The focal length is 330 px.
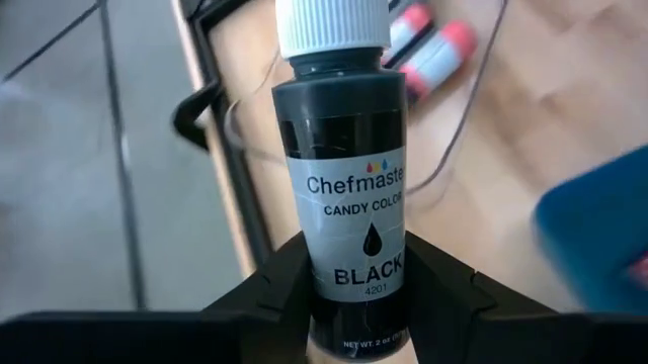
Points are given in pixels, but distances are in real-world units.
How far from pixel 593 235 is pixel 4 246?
2862 mm

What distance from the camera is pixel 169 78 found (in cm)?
185.9

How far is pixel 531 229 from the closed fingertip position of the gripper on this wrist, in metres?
0.209

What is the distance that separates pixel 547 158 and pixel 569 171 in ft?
0.060

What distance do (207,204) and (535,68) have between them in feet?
4.782

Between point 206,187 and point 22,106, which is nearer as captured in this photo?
point 206,187

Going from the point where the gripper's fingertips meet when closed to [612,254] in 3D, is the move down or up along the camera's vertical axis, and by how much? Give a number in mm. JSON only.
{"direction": "down", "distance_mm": 30}

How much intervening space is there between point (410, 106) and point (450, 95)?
3.7cm

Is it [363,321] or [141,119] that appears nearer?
[363,321]

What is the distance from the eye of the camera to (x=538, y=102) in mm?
277

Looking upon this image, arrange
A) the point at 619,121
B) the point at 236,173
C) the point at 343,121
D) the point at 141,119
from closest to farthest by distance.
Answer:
the point at 343,121, the point at 619,121, the point at 236,173, the point at 141,119

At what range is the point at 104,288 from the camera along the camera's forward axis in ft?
5.327

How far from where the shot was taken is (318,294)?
3.42 inches

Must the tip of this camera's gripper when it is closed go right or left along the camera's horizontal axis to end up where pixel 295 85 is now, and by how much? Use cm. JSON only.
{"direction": "left", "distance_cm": 1.7}

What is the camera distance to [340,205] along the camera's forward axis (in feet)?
0.252

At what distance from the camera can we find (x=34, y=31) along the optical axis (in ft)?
8.631

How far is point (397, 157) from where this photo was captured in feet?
0.255

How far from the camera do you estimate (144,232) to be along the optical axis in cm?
162.7

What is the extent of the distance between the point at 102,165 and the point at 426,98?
2.099 metres

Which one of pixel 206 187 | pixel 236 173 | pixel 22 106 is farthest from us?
pixel 22 106

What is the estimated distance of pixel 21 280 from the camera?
1871 millimetres

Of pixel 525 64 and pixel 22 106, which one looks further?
pixel 22 106

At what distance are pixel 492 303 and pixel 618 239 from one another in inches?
9.60

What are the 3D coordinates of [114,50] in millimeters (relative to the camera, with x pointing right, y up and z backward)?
(-1407, 897, -2153)

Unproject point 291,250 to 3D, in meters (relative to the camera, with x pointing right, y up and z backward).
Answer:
(-0.009, -0.017, -0.087)

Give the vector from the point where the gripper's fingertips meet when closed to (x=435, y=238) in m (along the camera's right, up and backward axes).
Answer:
(0.083, -0.026, -0.170)

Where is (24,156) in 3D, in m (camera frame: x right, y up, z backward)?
(-2.067, 0.197, -2.220)
